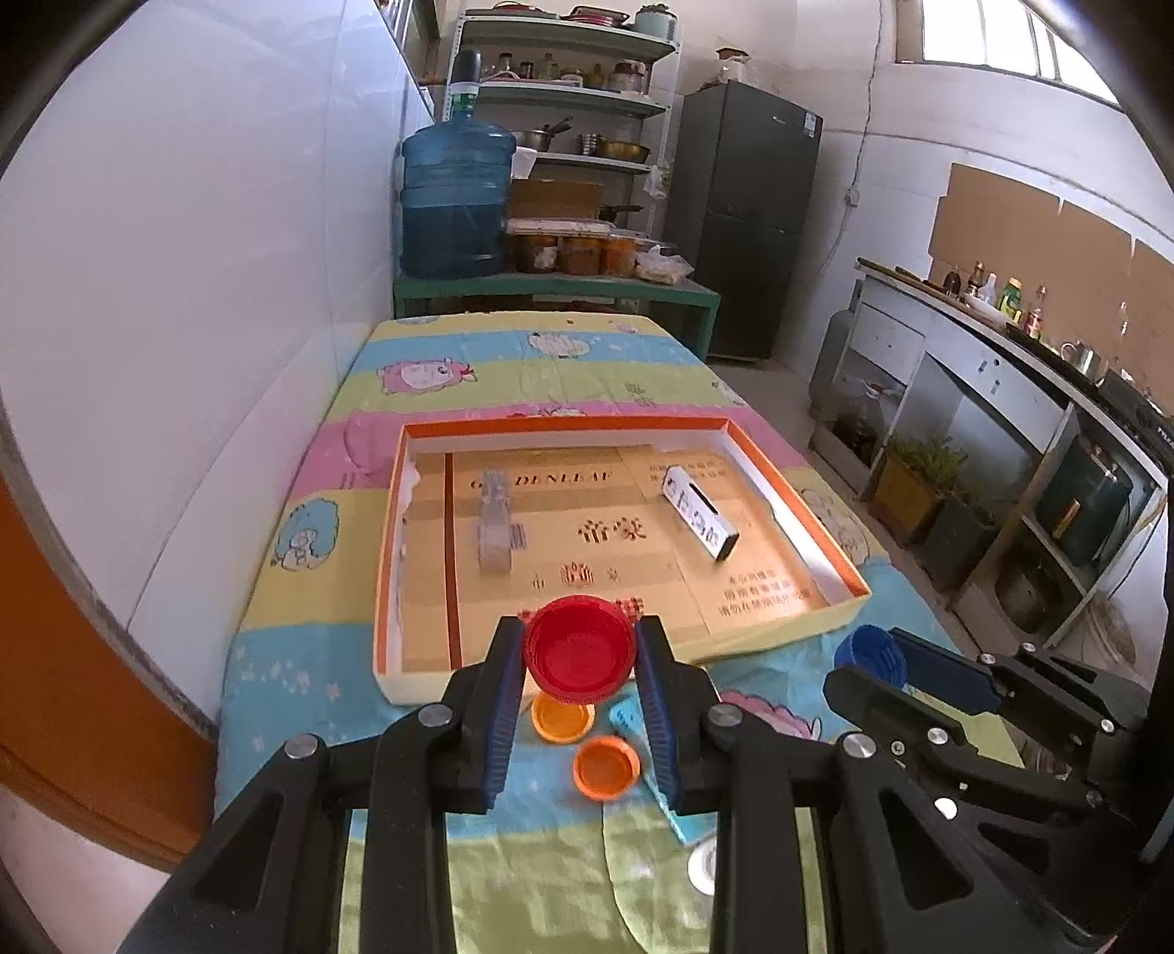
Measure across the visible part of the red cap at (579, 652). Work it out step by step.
Actual size ≈ 3.1 cm
Opposite edges: (579, 594), (579, 705)
Apparent size = 705 − 594 = 111 px
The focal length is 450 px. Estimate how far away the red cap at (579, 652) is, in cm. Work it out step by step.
Depth = focal length × actual size / apparent size = 450 × 3.1 / 111 = 12.6 cm
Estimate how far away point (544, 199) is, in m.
0.937
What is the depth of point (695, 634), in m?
0.258
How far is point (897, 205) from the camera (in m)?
1.286
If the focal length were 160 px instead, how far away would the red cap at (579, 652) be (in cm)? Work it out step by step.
Depth = focal length × actual size / apparent size = 160 × 3.1 / 111 = 4.5 cm
